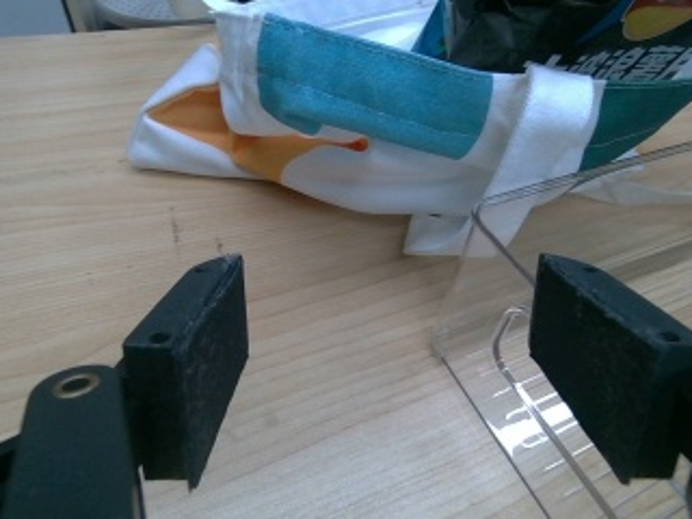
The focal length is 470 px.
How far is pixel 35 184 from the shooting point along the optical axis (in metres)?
0.27

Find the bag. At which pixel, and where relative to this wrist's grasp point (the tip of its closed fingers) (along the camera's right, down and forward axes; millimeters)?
(368,120), offset (0, -61, 66)

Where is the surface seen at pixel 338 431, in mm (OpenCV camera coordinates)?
(-3, 68, 185)

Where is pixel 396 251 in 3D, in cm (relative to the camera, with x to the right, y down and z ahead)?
(2.8, -0.4, 25.8)

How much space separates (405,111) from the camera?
0.577 ft

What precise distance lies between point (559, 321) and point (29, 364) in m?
0.20

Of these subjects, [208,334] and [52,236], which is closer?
[208,334]

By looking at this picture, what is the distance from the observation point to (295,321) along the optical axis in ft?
0.72

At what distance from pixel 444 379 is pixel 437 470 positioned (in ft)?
0.13

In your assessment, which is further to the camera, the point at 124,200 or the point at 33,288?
the point at 124,200

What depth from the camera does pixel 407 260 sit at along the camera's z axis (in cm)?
25.4

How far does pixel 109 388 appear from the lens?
0.06 m

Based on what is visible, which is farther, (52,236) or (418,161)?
(52,236)

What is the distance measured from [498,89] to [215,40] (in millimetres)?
341

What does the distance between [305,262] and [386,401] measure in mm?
85

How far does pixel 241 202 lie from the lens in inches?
10.84

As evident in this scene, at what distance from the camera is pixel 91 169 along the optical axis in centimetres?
28.4

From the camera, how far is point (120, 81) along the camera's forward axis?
0.36 meters
